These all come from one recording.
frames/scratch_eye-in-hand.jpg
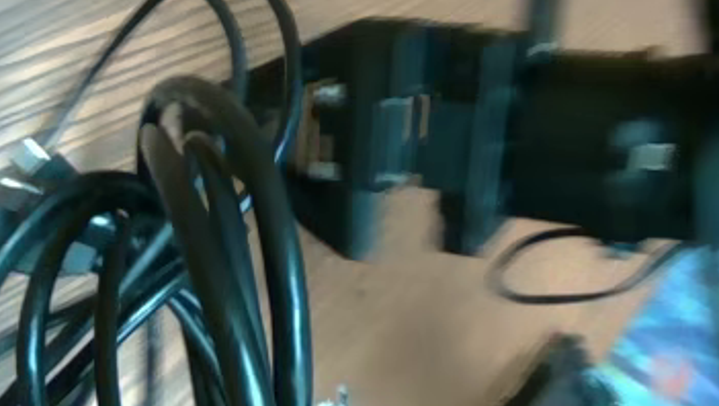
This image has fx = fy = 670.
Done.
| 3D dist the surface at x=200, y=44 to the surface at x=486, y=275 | 280 mm |
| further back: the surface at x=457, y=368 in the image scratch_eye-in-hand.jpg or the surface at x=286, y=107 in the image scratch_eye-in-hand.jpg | the surface at x=457, y=368 in the image scratch_eye-in-hand.jpg |
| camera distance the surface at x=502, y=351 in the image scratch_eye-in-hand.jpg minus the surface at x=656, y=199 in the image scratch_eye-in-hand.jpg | 332 mm |
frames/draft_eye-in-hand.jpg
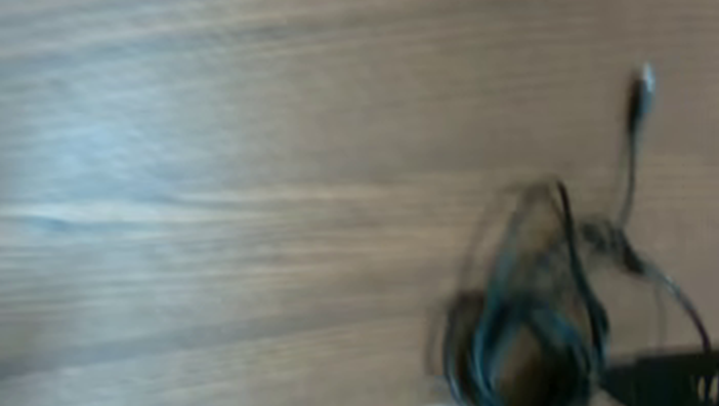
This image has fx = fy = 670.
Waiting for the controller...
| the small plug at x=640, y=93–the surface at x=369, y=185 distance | 250 mm |
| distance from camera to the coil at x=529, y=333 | 469 mm |
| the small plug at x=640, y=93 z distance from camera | 530 mm |
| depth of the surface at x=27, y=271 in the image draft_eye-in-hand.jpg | 307 mm |
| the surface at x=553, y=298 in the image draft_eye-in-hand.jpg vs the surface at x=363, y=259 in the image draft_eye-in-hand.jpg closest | the surface at x=363, y=259 in the image draft_eye-in-hand.jpg |
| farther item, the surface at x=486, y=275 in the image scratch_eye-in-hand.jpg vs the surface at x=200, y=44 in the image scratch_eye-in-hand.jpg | the surface at x=486, y=275 in the image scratch_eye-in-hand.jpg |
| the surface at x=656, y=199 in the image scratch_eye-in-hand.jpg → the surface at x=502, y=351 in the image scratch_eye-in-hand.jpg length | 353 mm |
